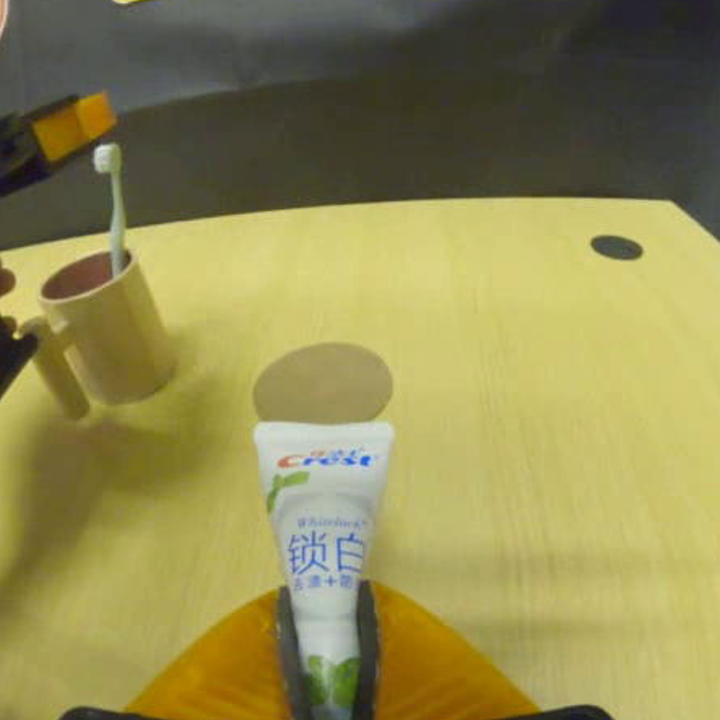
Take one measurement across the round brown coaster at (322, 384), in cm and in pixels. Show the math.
Physical size ≈ 9.2 cm
Opposite edges: (254, 382), (392, 382)
Size in pixels = 392 - 254 = 138 px
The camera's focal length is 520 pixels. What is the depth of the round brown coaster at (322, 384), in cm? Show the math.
Distance = focal length · physical size / size in pixels = 520 · 9.2 / 138 = 34.7 cm
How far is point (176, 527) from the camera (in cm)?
26.1
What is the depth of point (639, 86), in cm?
40.7
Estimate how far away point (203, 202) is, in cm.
58.2
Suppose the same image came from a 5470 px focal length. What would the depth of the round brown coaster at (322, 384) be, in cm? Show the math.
Distance = focal length · physical size / size in pixels = 5470 · 9.2 / 138 = 364.7 cm
